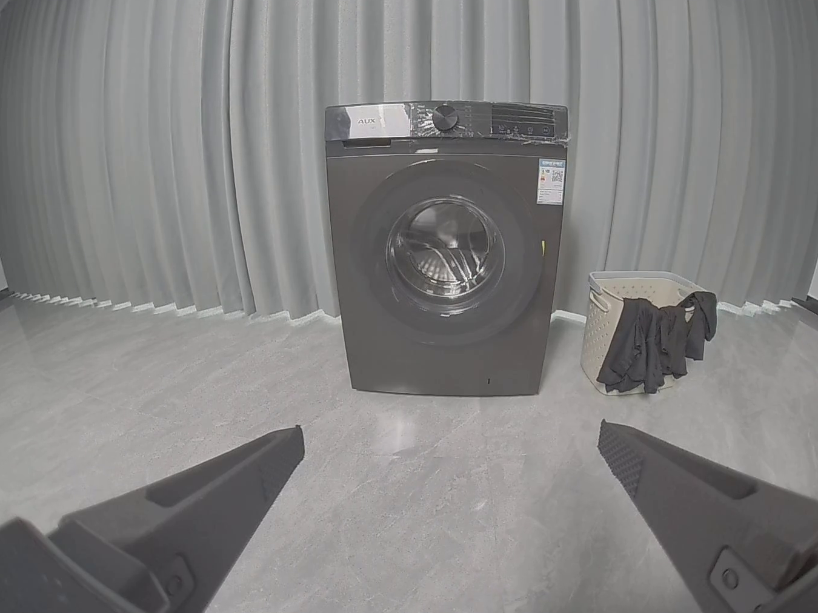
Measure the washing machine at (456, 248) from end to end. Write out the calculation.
Physical span ≈ 58.3 cm
Edge pixels: (333, 248), (558, 248)
Apparent span = 558 - 333 = 225 px
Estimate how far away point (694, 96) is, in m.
1.127
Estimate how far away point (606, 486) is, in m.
0.613
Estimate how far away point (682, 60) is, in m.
1.034
